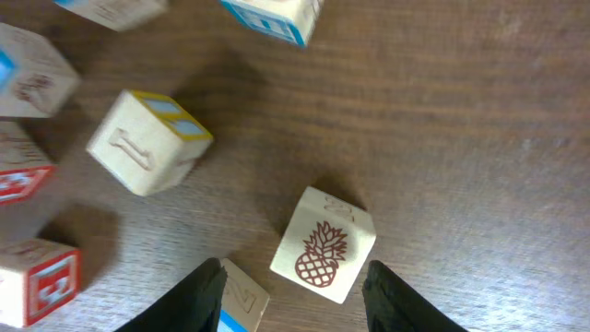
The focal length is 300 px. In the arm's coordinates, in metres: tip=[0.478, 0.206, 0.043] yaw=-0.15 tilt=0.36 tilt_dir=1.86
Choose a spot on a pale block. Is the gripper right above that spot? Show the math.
Pale block: at (328, 238)
Going straight down, the gripper lands at: (299, 254)
Offset right in the image ≈ 0.011 m
Offset up in the image ≈ 0.007 m
Image right, in the arm's axes = (cos(yaw), sin(yaw)) = (cos(-0.15), sin(-0.15)) = (0.989, -0.149)
Image up, in the arm's axes = (-sin(yaw), cos(yaw)) = (0.149, 0.989)
Move = offset right × image right + offset up × image up = 0.011 × (0.989, -0.149) + 0.007 × (0.149, 0.989) = (0.012, 0.005) m
New position = tip + move = (0.478, 0.206) + (0.012, 0.005) = (0.490, 0.211) m
Length of the move = √(0.012² + 0.005²) = 0.013 m
Lined up (within 0.02 m)? 0.013 < 0.02, so yes
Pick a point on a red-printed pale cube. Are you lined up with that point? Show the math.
Red-printed pale cube: at (40, 262)
Going straight down, the gripper lands at: (299, 254)
Offset right in the image ≈ -0.128 m
Offset up in the image ≈ -0.017 m
Image right, in the arm's axes = (cos(yaw), sin(yaw)) = (cos(-0.15), sin(-0.15)) = (0.989, -0.149)
Image up, in the arm's axes = (-sin(yaw), cos(yaw)) = (0.149, 0.989)
Move = offset right × image right + offset up × image up = -0.128 × (0.989, -0.149) + (-0.017) × (0.149, 0.989) = (-0.129, 0.002) m
New position = tip + move = (0.478, 0.206) + (-0.129, 0.002) = (0.349, 0.208) m
Length of the move = √((-0.129)² + 0.002²) = 0.129 m
Lined up (within 0.02 m)? 0.129 ≥ 0.02, so no
